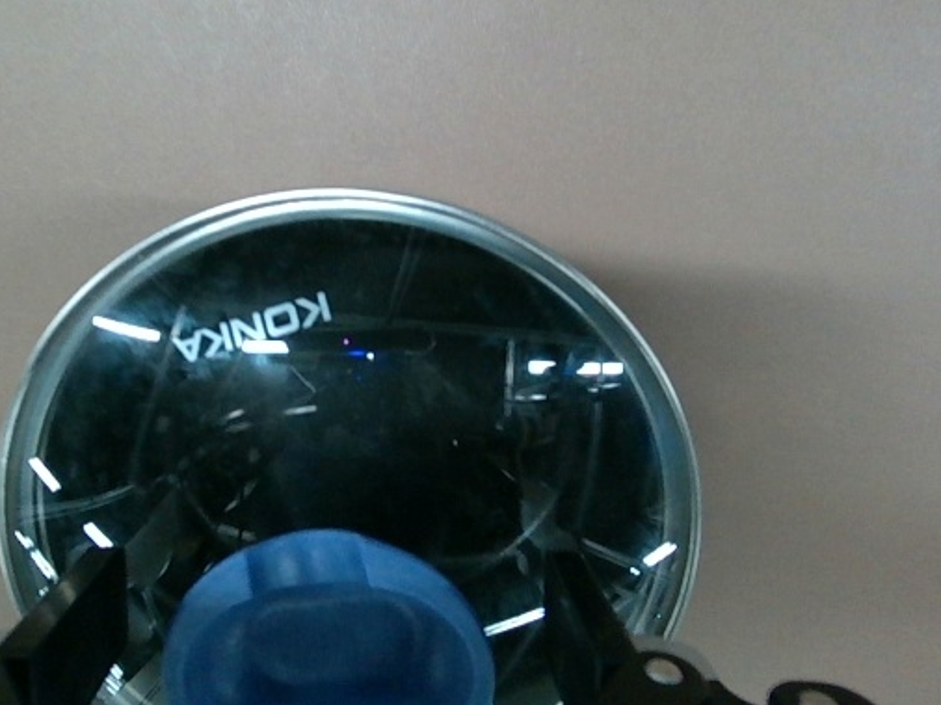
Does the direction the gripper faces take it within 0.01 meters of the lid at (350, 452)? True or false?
false
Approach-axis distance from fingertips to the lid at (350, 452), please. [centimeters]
1.7 centimeters
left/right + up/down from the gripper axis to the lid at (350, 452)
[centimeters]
0.2 centimeters right, 2.1 centimeters up
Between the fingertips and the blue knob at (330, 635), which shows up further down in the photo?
the blue knob at (330, 635)
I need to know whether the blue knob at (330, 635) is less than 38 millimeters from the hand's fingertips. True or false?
true
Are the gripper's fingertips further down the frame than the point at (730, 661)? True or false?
false
